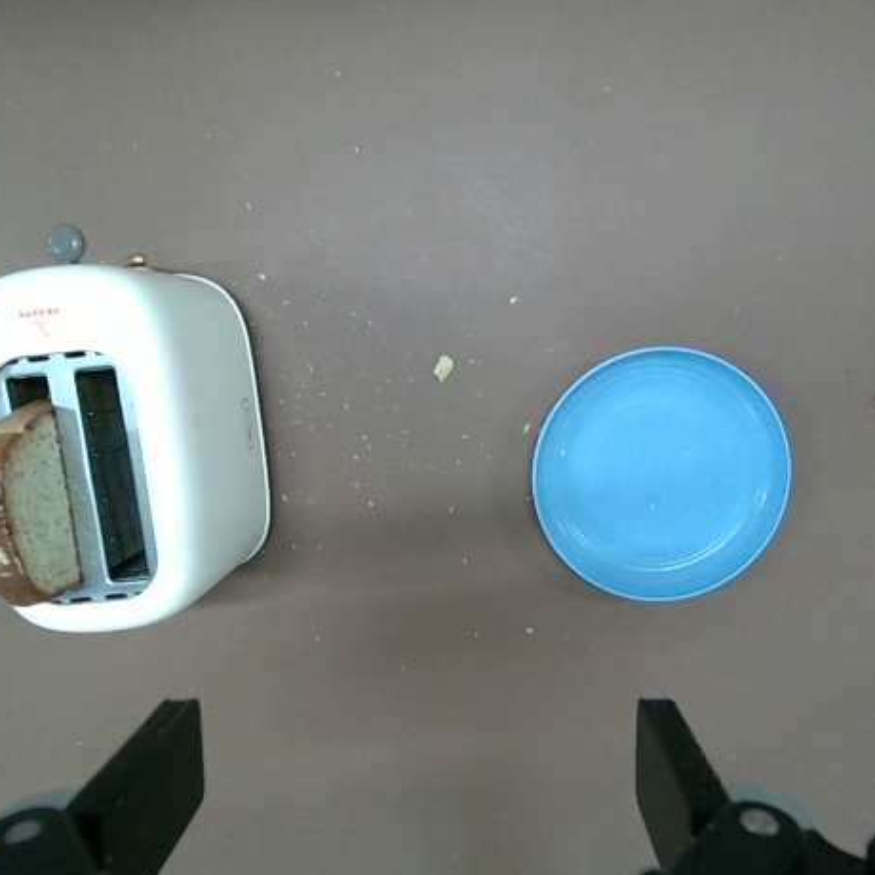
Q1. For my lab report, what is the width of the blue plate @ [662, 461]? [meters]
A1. Around 0.198 meters across.

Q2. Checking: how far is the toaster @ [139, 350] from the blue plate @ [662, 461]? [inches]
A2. About 15.1 inches.

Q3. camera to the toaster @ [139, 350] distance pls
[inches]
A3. Around 16.6 inches.

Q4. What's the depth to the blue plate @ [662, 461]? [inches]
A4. Looks like 22.8 inches.

